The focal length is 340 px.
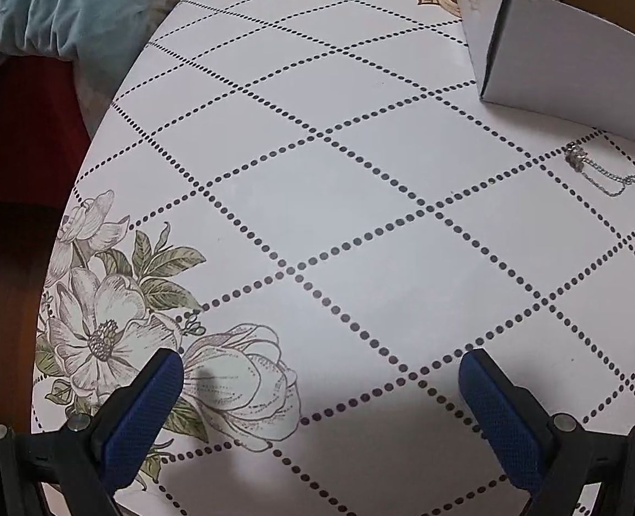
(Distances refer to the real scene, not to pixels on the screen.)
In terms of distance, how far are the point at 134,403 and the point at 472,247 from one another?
13.0 cm

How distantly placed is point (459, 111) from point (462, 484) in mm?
167

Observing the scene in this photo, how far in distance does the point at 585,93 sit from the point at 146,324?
0.242 metres

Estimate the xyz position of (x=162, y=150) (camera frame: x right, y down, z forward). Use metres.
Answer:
(-0.087, -0.060, 0.167)

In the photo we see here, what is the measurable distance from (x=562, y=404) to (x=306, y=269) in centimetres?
12.1

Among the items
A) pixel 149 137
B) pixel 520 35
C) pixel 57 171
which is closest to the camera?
pixel 520 35

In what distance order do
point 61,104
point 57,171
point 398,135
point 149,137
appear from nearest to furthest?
1. point 398,135
2. point 149,137
3. point 61,104
4. point 57,171

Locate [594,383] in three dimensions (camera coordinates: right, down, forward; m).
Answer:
(0.116, 0.054, 0.098)

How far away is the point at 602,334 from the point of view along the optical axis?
4.08 inches

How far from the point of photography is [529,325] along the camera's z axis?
112mm

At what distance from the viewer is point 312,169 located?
14.7cm

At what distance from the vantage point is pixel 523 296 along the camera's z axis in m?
0.116

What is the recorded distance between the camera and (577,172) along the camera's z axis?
12.7 cm

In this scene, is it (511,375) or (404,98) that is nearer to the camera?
(511,375)

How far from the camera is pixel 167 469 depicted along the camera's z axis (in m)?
0.115

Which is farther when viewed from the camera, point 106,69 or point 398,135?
point 106,69

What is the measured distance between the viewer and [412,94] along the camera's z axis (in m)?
0.153

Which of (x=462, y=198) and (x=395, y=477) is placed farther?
(x=462, y=198)

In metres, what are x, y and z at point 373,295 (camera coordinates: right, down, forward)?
(0.021, 0.014, 0.126)

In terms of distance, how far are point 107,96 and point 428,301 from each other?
30.4 centimetres

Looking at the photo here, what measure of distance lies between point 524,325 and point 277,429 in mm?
104

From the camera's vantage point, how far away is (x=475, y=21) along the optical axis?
0.136 meters

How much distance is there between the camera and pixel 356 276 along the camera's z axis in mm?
130
